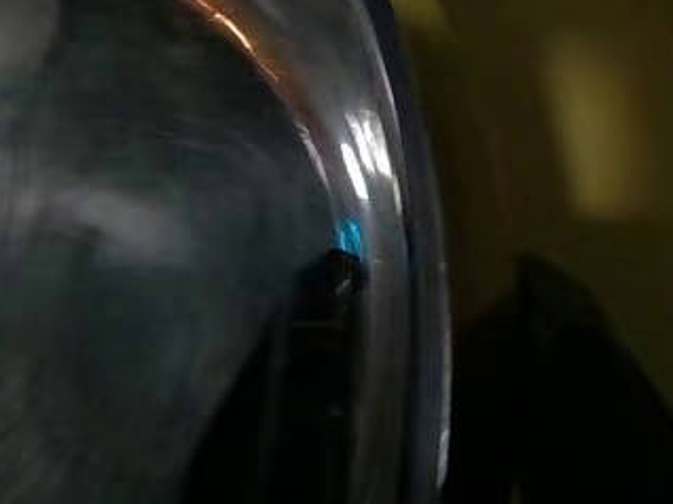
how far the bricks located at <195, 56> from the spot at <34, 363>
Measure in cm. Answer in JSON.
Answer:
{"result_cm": null}
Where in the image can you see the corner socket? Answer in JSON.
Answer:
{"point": null}
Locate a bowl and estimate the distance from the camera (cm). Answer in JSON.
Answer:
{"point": [1, 200], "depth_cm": 15}
